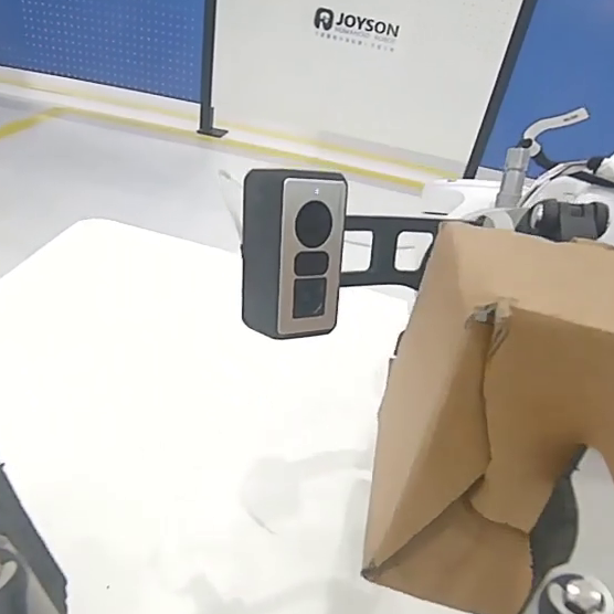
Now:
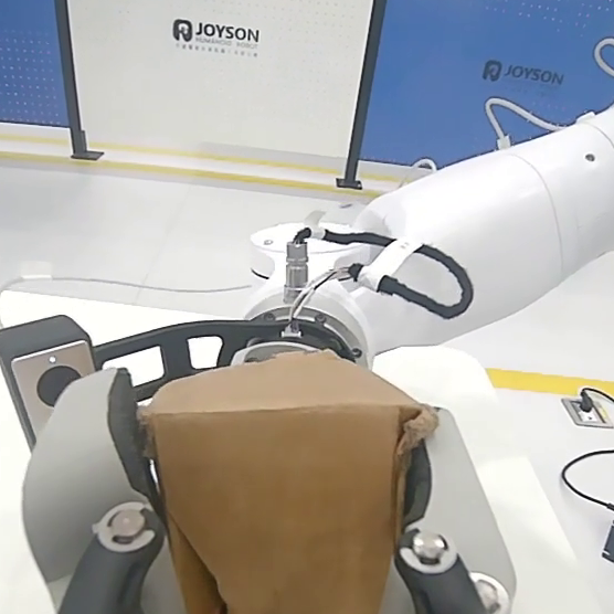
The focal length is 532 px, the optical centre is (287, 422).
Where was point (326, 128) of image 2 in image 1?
[450, 130]
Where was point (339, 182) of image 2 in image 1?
hidden
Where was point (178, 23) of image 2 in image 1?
[320, 11]
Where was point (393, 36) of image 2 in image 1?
[535, 44]
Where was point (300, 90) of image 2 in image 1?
[431, 89]
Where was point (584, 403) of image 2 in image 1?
out of view
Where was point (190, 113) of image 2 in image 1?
[317, 101]
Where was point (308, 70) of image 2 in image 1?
[442, 70]
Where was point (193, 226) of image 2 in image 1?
hidden
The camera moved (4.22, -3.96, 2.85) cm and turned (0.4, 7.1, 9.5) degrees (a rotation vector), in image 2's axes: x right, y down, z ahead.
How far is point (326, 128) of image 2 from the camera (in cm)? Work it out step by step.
In image 1: (450, 130)
Lens distortion: too large to triangulate
Depth: about 262.9 cm
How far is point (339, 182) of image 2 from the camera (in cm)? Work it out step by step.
In image 1: hidden, so can't triangulate
Depth: about 279.6 cm
